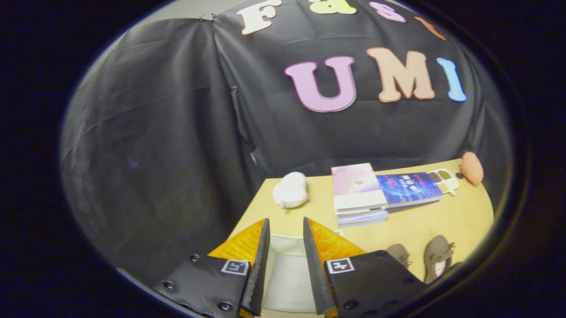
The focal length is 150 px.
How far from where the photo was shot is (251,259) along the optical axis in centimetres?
7.4

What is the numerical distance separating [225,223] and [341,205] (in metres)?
0.534

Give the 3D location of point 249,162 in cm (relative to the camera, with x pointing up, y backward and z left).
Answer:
(-2.5, -88.9, 19.4)

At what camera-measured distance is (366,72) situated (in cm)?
52.4

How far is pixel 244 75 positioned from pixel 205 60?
0.828 feet

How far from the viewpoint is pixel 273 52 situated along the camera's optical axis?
0.605m

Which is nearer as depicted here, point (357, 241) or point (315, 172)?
point (357, 241)

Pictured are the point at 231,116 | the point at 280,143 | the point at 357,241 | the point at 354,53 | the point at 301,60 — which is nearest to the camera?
the point at 357,241

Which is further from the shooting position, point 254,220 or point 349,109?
point 349,109

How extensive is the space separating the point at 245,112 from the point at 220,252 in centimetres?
83.3

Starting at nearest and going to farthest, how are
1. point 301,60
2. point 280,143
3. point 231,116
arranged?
point 301,60
point 231,116
point 280,143

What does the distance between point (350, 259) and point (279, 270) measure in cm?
39.1

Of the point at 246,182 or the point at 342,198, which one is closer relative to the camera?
the point at 342,198

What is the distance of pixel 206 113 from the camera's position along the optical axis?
62.6 cm

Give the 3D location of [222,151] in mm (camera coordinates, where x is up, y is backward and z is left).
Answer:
(43, -712, 297)

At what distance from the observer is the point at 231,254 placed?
7.9 centimetres

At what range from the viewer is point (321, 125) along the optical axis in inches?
29.74

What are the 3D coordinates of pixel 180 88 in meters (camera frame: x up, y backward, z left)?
(0.336, -0.465, 0.425)

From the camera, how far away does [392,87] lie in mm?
509

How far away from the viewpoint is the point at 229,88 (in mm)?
735

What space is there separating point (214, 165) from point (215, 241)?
401mm

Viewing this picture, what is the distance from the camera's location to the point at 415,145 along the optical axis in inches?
23.66

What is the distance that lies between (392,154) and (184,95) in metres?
1.055
